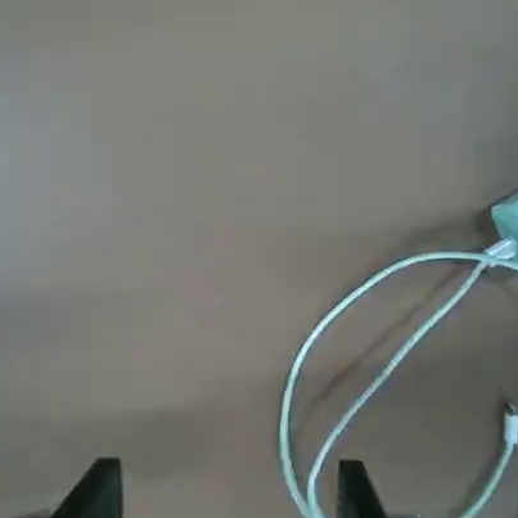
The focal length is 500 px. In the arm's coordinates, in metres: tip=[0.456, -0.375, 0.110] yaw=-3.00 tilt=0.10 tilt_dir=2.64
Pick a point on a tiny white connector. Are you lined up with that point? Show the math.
Tiny white connector: pixel (510, 414)
Where the gripper would land: (228, 369)
Error right in the picture ≈ 0.160 m
Error up in the picture ≈ -0.030 m
Picture right, in the arm's axes = (cos(yaw), sin(yaw)) = (cos(-3.00), sin(-3.00)) = (-0.990, -0.141)
Picture up, in the arm's axes = (-sin(yaw), cos(yaw)) = (0.141, -0.990)
Move = error right * picture right + error up * picture up = 0.160 * (-0.990, -0.141) + (-0.030) * (0.141, -0.990) = (-0.163, 0.007) m
Target = tip + move = (0.456, -0.375) + (-0.163, 0.007) = (0.293, -0.368) m
Length of the move = sqrt((-0.163)^2 + 0.007^2) = 0.163 m
Lined up (within 0.02 m)? 0.163 >= 0.02, so no
